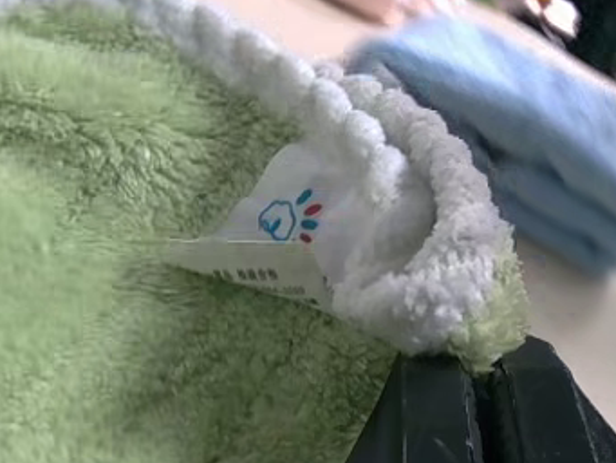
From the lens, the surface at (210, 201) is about 0.122 meters away.
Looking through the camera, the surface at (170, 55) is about 0.131 meters away.
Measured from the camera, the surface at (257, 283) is 0.110 meters away.
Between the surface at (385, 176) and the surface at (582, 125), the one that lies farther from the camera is the surface at (582, 125).
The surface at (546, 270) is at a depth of 0.275 meters.
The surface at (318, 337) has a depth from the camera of 0.102 meters.
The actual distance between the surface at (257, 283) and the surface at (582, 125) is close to 0.222 meters.
